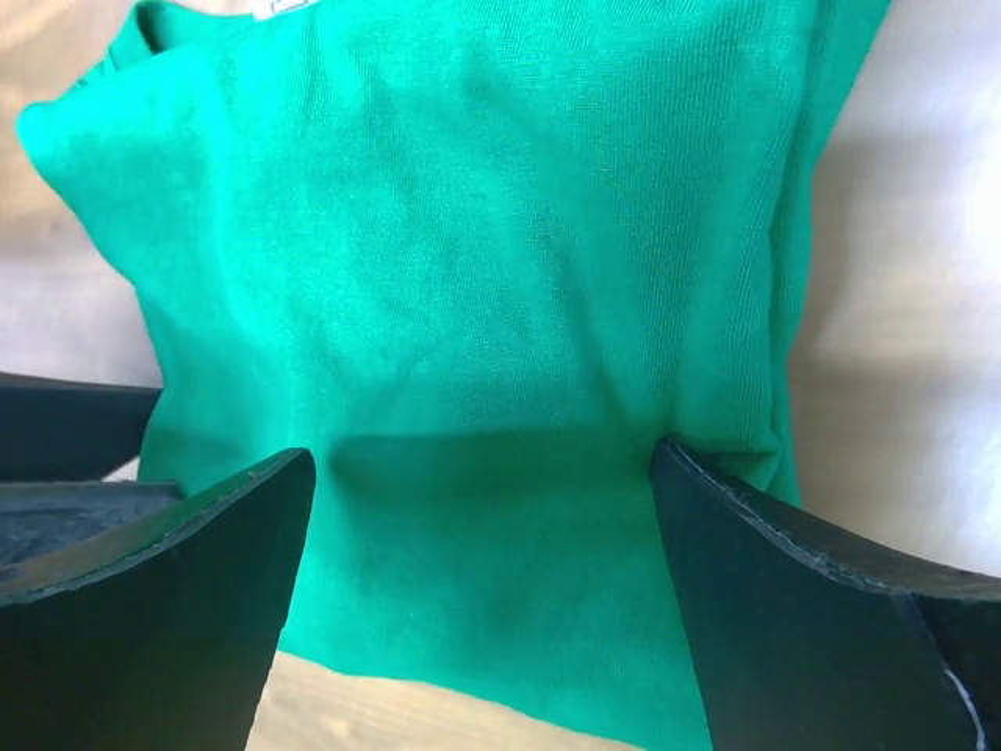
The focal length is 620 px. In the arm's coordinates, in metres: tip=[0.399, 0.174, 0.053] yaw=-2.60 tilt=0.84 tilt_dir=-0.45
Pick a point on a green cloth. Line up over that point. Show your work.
Green cloth: pixel (466, 249)
Where the gripper would land: (487, 456)
Error right in the image: about -0.004 m
Error up in the image: about 0.050 m
Image right, in the arm's axes = (cos(yaw), sin(yaw)) = (cos(-2.60), sin(-2.60)) = (-0.857, -0.516)
Image up, in the arm's axes = (-sin(yaw), cos(yaw)) = (0.516, -0.857)
Move = error right * image right + error up * image up = -0.004 * (-0.857, -0.516) + 0.050 * (0.516, -0.857) = (0.029, -0.041) m
Target = tip + move = (0.399, 0.174) + (0.029, -0.041) = (0.428, 0.133) m
Distance to move = sqrt(0.029^2 + (-0.041)^2) = 0.050 m
Lined up already (within 0.02 m)? 0.050 >= 0.02, so no
